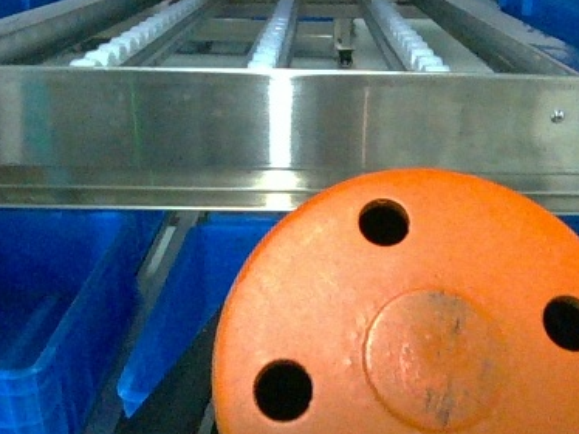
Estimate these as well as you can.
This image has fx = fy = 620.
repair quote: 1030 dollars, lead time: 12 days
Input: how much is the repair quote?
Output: the repair quote is 1030 dollars.
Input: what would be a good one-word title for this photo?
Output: warehouse
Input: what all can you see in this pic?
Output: there's a round orange disc with dark holes, some blue plastic crates, a shiny metal beam, and metal rails with rows of white rollers.
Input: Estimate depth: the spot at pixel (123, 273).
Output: 1.038 m.
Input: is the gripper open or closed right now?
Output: can't tell, no jaws visible
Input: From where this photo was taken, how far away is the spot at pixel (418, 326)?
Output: 0.065 m.
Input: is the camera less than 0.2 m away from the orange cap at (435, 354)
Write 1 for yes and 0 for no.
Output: 1
